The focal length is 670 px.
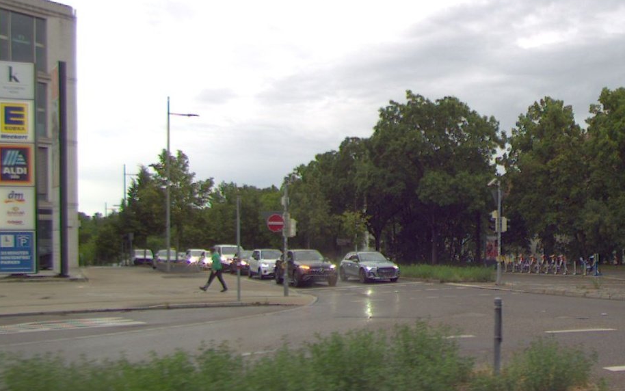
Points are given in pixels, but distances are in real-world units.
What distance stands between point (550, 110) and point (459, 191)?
10200 mm

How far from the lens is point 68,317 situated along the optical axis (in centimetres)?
1550

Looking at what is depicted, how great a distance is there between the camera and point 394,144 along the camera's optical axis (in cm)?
5158

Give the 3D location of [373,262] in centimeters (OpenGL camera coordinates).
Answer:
(288, -299, -3157)

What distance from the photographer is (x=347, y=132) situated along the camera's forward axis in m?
66.2

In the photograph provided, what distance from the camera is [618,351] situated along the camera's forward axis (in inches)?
347

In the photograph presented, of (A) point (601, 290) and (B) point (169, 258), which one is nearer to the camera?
(A) point (601, 290)

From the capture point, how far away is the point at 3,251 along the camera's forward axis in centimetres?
3382

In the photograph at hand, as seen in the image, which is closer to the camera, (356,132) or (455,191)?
(455,191)

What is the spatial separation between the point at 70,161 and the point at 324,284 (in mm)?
26577

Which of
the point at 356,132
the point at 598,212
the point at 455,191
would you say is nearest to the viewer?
the point at 598,212

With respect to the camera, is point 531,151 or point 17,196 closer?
point 17,196

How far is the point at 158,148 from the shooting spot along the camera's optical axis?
154 ft

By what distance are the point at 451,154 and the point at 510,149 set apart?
16.0 metres

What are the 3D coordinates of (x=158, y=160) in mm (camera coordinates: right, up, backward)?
(-9861, 2126, -47468)

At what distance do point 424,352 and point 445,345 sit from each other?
0.93ft

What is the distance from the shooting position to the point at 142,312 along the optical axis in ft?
54.0

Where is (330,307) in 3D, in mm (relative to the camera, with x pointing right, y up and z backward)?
(485, -2660, -16620)

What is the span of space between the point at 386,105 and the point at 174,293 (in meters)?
36.6

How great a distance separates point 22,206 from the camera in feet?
112

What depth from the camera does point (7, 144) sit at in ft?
112

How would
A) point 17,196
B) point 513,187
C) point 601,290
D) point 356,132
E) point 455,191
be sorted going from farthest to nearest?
1. point 356,132
2. point 513,187
3. point 455,191
4. point 17,196
5. point 601,290

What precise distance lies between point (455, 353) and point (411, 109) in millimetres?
46710
